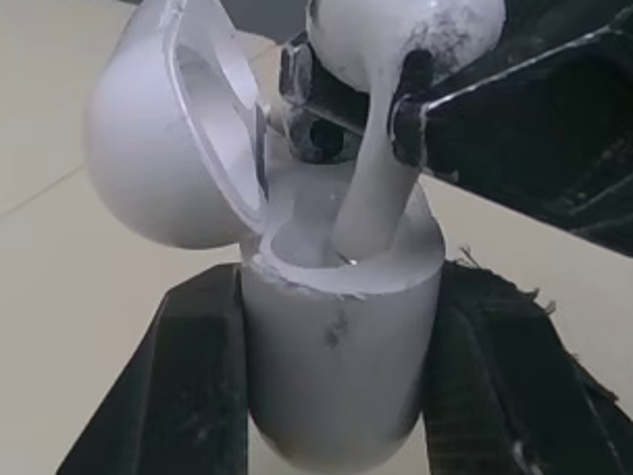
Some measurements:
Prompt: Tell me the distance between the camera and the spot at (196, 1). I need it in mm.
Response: 84 millimetres.

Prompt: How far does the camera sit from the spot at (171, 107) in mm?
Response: 71 millimetres.

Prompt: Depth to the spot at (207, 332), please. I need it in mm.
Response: 75 millimetres.

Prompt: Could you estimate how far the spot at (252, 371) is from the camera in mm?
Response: 84 millimetres.

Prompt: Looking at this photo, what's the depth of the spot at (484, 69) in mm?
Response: 67 millimetres.

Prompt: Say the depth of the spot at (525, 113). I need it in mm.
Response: 67 millimetres.

